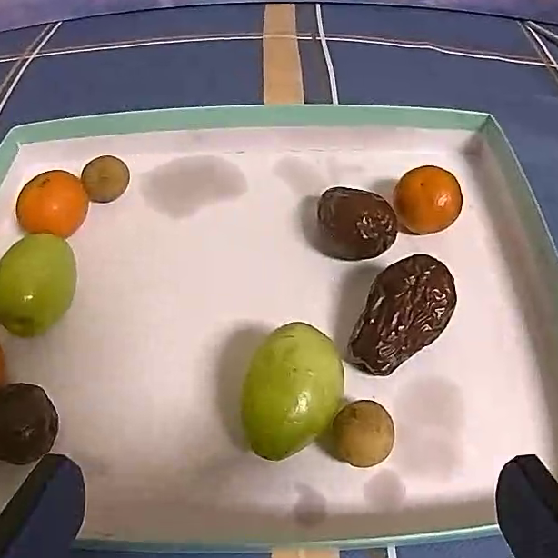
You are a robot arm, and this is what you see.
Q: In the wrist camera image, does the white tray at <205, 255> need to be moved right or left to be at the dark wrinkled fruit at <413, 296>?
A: Right.
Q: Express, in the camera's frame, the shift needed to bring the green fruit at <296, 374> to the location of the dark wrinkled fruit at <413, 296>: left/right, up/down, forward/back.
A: Right by 4.9 centimeters; up by 2.9 centimeters; forward by 2.9 centimeters.
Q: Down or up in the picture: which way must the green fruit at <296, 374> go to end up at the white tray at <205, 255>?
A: Up.
